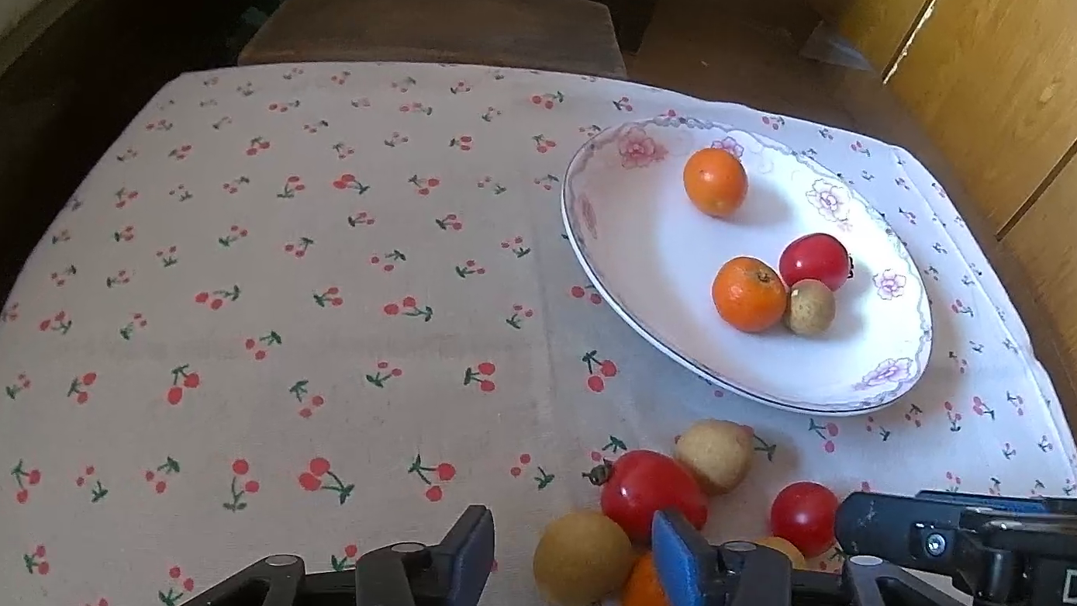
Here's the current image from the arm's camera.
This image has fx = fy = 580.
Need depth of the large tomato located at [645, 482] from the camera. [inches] Around 7.1 in.
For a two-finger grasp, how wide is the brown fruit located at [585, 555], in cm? The brown fruit located at [585, 555]: about 3.0 cm.
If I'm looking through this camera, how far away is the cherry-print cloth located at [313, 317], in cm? That's 20.9 cm.
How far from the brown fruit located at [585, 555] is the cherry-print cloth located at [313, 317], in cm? I'd say 13.7 cm.
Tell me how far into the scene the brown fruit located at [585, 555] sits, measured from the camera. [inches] Around 6.5 in.
